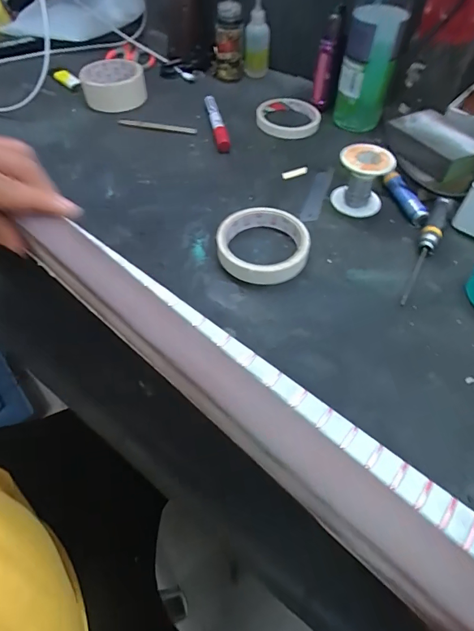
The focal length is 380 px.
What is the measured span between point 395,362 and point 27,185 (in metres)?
0.314

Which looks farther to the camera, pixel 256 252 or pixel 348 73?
pixel 348 73

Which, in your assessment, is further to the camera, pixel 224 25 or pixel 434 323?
pixel 224 25

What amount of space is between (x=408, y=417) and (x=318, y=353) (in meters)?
0.081

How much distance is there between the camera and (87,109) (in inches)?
22.00

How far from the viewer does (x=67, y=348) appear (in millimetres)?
420

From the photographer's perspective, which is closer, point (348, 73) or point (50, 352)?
point (50, 352)

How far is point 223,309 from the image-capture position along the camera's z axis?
0.339 metres

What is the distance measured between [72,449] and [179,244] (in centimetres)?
32.3

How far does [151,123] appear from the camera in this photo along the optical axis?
53.1cm

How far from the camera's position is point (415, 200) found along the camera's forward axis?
0.404 metres

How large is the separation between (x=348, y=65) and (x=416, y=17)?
3.30 inches

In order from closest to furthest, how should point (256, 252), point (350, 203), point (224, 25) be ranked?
point (256, 252)
point (350, 203)
point (224, 25)

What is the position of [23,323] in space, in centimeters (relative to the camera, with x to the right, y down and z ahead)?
(-22.1, 0.8, 38.9)

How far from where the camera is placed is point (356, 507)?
17.5 cm

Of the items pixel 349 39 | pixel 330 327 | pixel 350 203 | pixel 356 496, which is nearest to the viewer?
pixel 356 496

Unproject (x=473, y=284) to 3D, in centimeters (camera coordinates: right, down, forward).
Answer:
(21.0, -2.8, 33.3)

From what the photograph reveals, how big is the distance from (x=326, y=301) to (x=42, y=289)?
10.72 inches

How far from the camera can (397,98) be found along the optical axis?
1.622ft

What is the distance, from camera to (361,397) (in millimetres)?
285

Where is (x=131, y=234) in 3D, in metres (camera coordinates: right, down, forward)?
(-0.111, -0.085, 0.398)

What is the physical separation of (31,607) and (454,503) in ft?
0.944

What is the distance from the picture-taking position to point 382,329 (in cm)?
32.7
